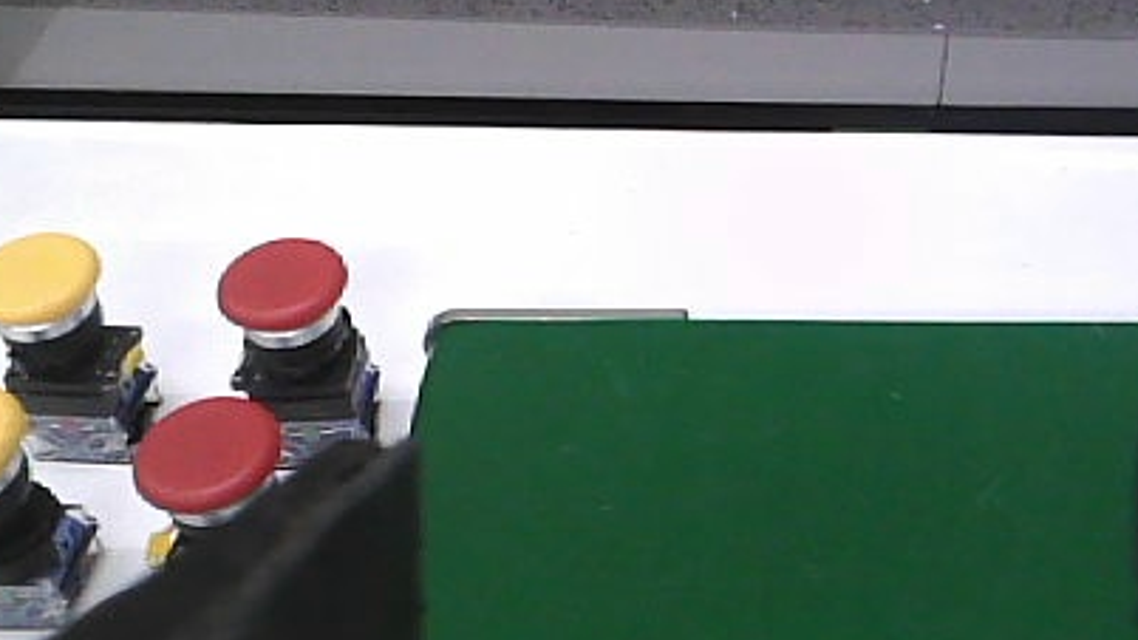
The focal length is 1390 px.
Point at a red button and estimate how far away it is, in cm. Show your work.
Location: (278, 287)
Opposite edges: (219, 284), (343, 284)
Span in the image = 343 - 219 = 124 px
Physical span ~ 3.7 cm
Depth = focal length * physical span / span in the image = 1390 * 3.7 / 124 = 41.5 cm
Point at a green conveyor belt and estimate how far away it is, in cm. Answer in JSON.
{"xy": [751, 559], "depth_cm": 36.3}
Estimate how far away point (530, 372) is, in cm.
41.0
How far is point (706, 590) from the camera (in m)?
0.356
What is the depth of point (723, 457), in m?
0.388
